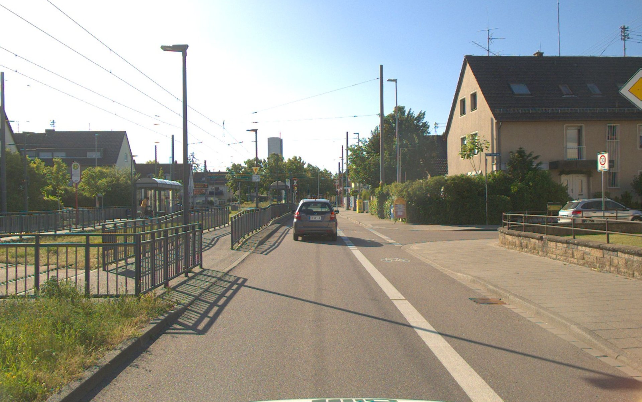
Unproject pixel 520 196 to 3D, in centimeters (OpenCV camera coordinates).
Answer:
(1074, -7, 2986)

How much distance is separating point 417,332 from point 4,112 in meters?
42.7

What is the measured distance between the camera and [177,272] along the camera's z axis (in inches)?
380

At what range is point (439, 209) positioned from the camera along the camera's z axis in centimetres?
3090

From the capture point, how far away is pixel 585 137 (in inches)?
1307

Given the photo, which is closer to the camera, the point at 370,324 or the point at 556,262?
the point at 370,324

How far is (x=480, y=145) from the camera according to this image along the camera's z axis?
3310cm

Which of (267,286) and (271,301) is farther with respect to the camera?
(267,286)

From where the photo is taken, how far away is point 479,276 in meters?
10.4

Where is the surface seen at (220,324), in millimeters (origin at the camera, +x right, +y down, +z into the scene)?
(-1317, 1495, 6715)

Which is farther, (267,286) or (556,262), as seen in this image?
(556,262)

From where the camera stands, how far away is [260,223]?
25.2 metres

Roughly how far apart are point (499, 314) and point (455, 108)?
3384 centimetres

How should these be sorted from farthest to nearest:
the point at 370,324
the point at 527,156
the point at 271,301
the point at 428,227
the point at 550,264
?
1. the point at 527,156
2. the point at 428,227
3. the point at 550,264
4. the point at 271,301
5. the point at 370,324

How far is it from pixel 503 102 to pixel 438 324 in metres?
29.3

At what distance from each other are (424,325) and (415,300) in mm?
1622

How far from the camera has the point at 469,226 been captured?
28599 mm

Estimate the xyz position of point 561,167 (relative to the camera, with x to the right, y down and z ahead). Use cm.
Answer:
(1438, -175, 3300)

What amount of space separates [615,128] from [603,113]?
130cm

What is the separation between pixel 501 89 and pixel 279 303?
3013cm

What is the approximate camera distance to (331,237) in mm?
19966

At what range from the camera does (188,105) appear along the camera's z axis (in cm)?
1141

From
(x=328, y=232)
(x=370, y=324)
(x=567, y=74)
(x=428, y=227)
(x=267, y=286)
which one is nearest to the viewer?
(x=370, y=324)
